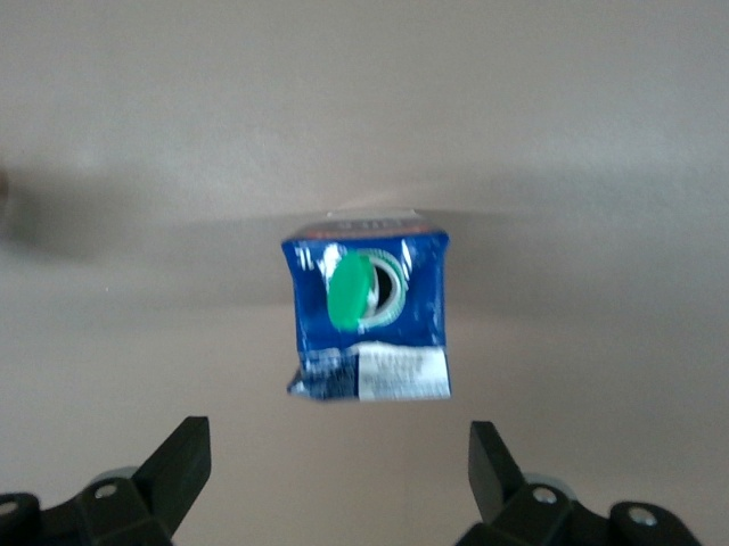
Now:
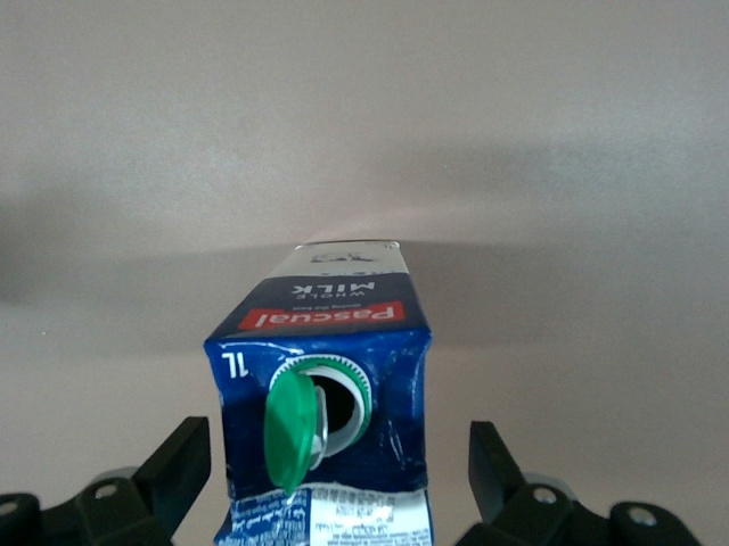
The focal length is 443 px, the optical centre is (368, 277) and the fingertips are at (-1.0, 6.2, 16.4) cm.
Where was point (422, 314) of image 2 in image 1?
[440, 231]
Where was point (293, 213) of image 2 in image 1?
[325, 185]
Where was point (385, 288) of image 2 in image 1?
[409, 223]
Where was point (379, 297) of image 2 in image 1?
[406, 225]
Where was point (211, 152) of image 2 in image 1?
[256, 132]
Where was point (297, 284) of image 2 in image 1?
[339, 222]
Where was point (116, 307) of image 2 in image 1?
[169, 266]
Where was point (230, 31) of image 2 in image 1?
[276, 29]
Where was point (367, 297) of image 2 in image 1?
[397, 225]
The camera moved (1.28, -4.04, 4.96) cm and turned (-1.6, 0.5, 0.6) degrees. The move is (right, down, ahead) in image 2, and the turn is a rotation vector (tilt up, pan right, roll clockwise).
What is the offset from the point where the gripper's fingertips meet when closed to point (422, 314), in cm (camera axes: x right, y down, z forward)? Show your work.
Match in image 1: (440, 231)
Lens distortion: small
Corrected for the turn = (440, 231) rotated by (1.6, -0.5, -0.6) degrees = (436, 218)
Disparity in y = 218 - 314 = -96 px
Pixels from centre = 218 - 277 = -59 px
Depth = (focal length * move down - pixels from centre * move ahead) / disparity = (443 * (-4.04) - (-59) * 4.96) / (-96) = (-1789.72 - (-292.64)) / (-96) = -1497.08 / (-96) = 15.6 cm
Right of the camera = (x - centre x) * depth / focal length = (422 - 368) * 15.6 / 443 = 1.9 cm
Down from the camera = (y - centre y) * depth / focal length = (314 - 277) * 15.6 / 443 = 1.3 cm
From the fingertips = (right, down, depth) - fingertips = (1.9, 1.3, 15.6) - (-1.0, 6.2, 16.4) = (2.9, -4.9, -0.8) cm
Between the fingers? no
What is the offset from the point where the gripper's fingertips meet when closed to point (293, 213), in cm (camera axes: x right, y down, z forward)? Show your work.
Match in image 1: (325, 185)
Lens distortion: small
Corrected for the turn = (325, 185) rotated by (1.6, -0.5, -0.6) degrees = (320, 172)
Disparity in y = 172 - 213 = -41 px
Pixels from centre = 172 - 277 = -105 px
Depth = (focal length * move down - pixels from centre * move ahead) / disparity = (443 * (-4.04) - (-105) * 4.96) / (-41) = (-1789.72 - (-520.8)) / (-41) = -1268.92 / (-41) = 30.9 cm
Right of the camera = (x - centre x) * depth / focal length = (293 - 368) * 30.9 / 443 = -5.2 cm
Down from the camera = (y - centre y) * depth / focal length = (213 - 277) * 30.9 / 443 = -4.5 cm
From the fingertips = (right, down, depth) - fingertips = (-5.2, -4.5, 30.9) - (-1.0, 6.2, 16.4) = (-4.2, -10.7, 14.5) cm
Between the fingers? no
